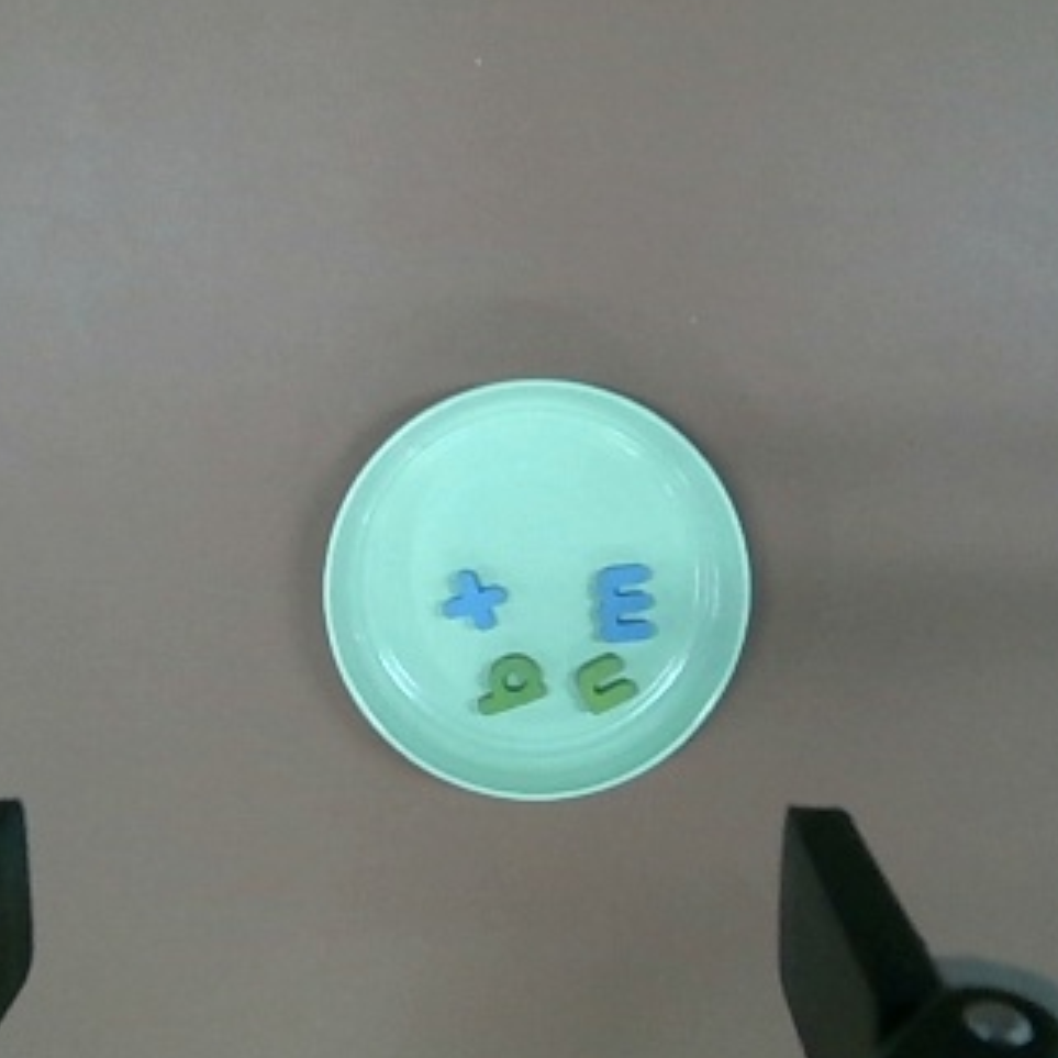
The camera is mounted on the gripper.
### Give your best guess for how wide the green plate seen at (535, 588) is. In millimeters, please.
Just about 201 millimeters.

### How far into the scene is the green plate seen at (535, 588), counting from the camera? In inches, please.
About 24.5 inches from the camera.

